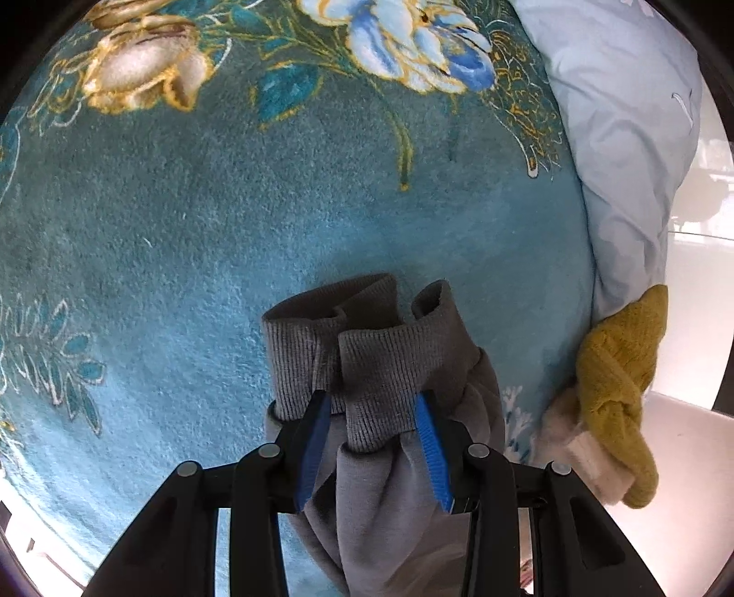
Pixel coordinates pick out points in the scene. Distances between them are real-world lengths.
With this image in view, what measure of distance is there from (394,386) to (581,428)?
259 millimetres

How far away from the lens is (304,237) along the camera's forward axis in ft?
0.446

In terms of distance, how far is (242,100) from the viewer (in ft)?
0.341

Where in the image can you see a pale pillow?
(619, 138)

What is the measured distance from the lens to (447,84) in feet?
0.510

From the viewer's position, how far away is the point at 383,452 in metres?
0.118

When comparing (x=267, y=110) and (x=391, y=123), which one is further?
(x=391, y=123)

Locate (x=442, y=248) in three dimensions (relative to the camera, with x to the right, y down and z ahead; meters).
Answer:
(0.048, -0.046, 0.176)

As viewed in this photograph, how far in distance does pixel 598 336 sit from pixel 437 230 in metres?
0.248

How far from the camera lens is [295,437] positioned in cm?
8.3

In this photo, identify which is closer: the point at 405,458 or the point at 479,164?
the point at 405,458

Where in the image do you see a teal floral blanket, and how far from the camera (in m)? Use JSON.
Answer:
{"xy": [230, 221], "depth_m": 0.118}

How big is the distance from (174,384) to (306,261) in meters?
0.095

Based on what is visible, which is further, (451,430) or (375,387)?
(375,387)

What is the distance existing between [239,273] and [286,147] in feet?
0.228

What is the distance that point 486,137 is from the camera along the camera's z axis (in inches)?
7.06

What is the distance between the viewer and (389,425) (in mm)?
118

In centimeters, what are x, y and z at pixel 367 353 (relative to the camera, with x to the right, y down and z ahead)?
(-0.1, 1.4, 11.1)

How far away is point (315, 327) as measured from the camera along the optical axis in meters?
0.112
